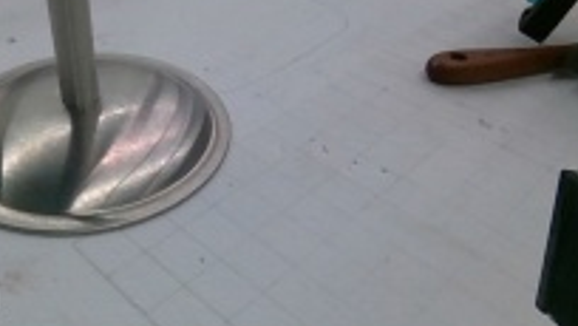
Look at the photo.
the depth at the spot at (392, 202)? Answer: 0.289m
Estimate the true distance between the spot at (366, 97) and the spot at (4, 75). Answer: 0.206m
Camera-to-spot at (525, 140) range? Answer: 0.337m
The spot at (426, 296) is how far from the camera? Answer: 0.248m
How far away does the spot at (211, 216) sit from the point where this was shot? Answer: 0.268m
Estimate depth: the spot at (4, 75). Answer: 0.332m
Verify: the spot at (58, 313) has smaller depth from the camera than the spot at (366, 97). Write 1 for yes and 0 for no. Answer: 1
